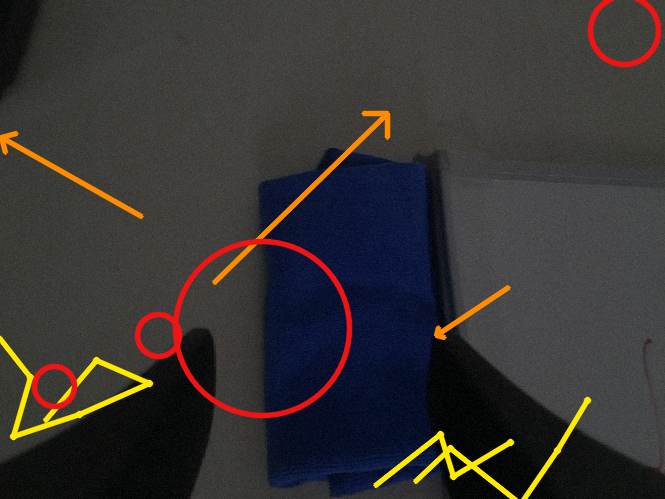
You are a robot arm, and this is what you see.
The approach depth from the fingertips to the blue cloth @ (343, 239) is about 5.0 inches.
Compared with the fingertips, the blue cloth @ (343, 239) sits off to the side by 0.3 inches to the right.
